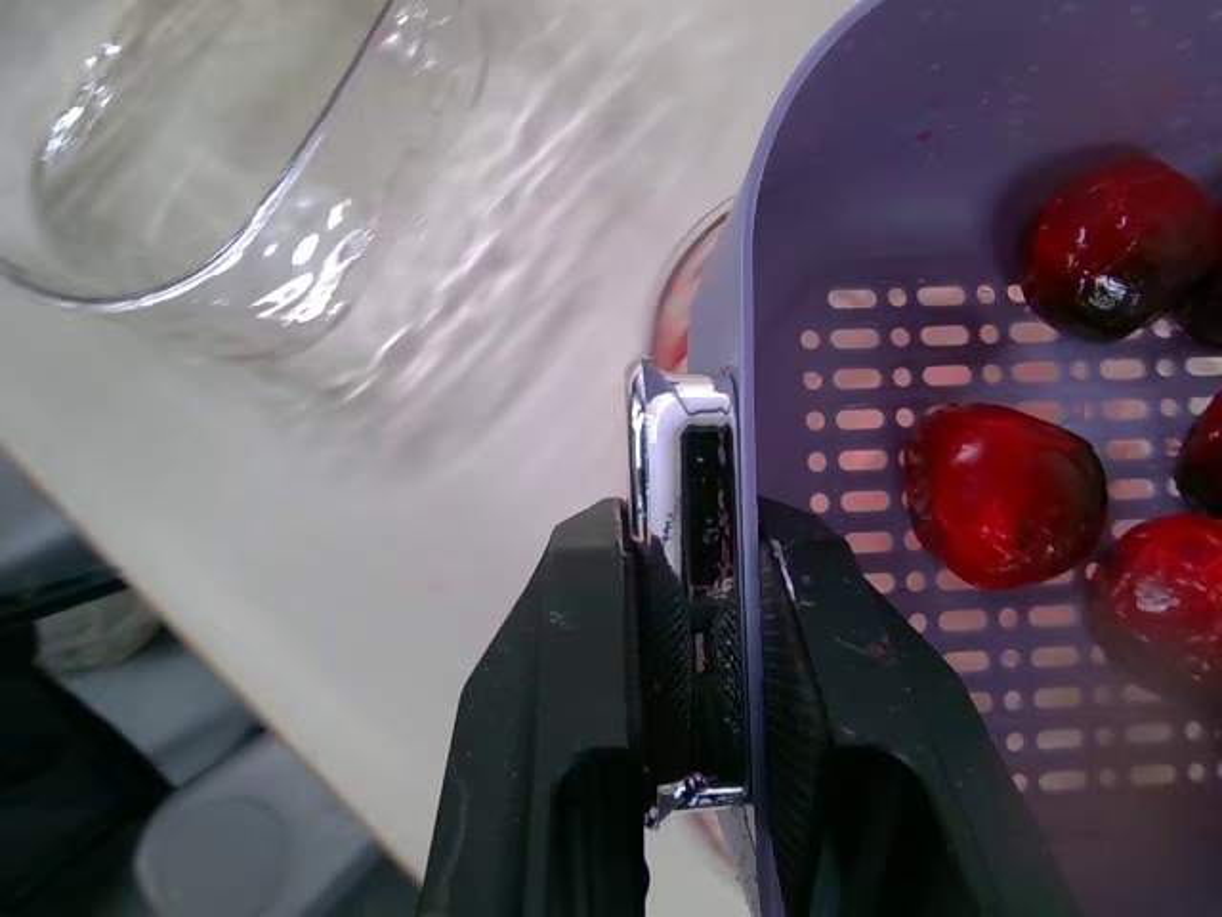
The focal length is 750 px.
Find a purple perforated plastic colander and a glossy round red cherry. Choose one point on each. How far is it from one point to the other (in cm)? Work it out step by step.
Purple perforated plastic colander: at (860, 304), depth ≈ 14.5 cm
Glossy round red cherry: at (1007, 491), depth ≈ 12.5 cm
Difference across the image ≈ 4.0 cm
Depth difference = 14.5 - 12.5 = 2.0 cm
Straight-line distance = √(difference across the image² + depth difference²) = √(4.0² + 2.0²) = 4.5 cm
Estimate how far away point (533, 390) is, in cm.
23.1
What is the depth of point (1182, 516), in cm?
13.6
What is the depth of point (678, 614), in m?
0.075
